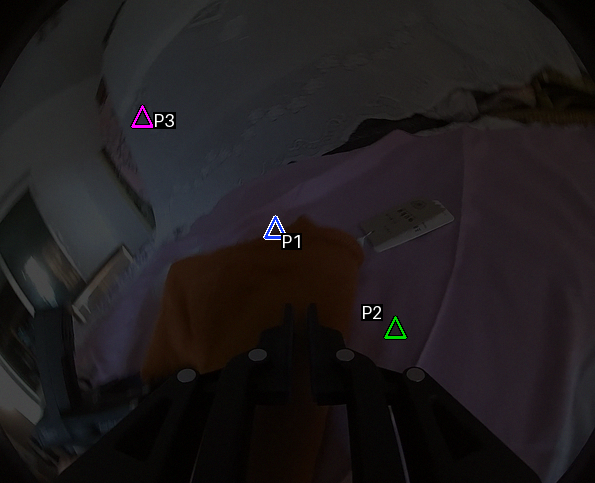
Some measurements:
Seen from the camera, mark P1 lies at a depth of 322mm.
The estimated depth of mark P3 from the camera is 604mm.
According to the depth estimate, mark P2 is 139mm from the camera.
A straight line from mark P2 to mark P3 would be 990mm long.
